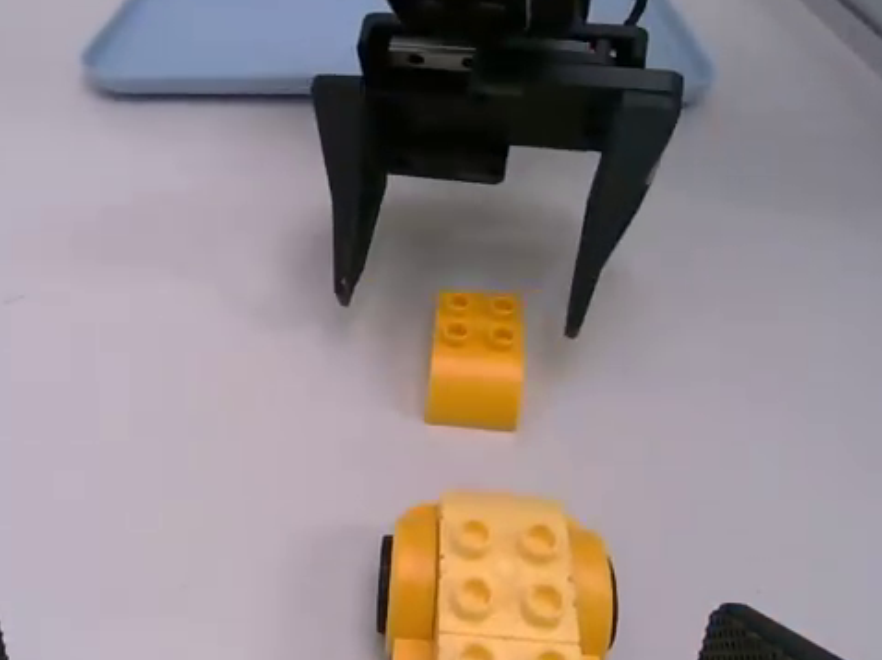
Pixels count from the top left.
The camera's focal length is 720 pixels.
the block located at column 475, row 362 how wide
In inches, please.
1.2 in
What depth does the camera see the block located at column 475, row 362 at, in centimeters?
24.5 cm
